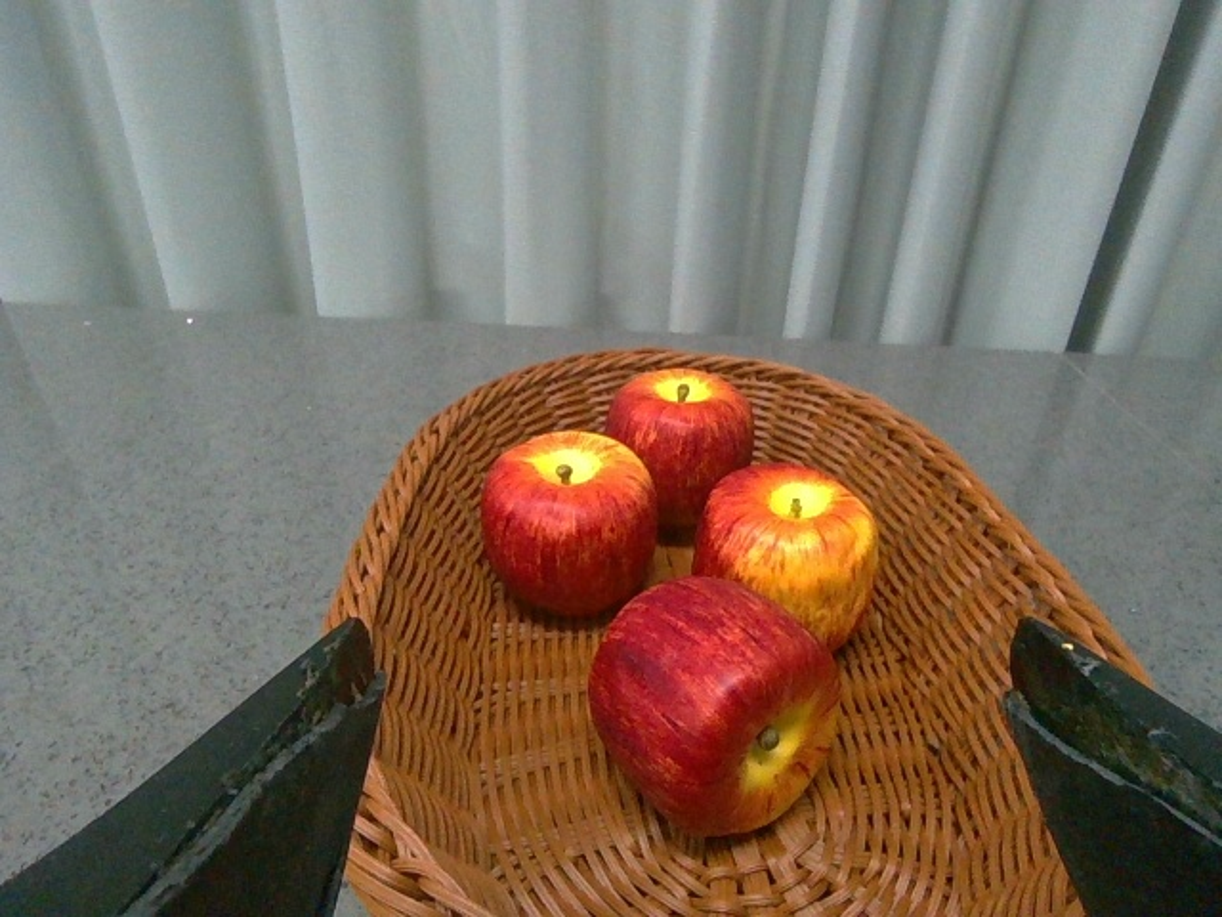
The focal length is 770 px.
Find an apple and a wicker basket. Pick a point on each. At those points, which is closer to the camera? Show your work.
Apple: pixel (715, 692), depth ≈ 19.6 cm
Wicker basket: pixel (499, 810), depth ≈ 23.3 cm
Compare the depths: 19.6 < 23.3
Closer to the camera: apple
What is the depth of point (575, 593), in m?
0.288
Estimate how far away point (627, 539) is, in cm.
28.6
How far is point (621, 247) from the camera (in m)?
0.661
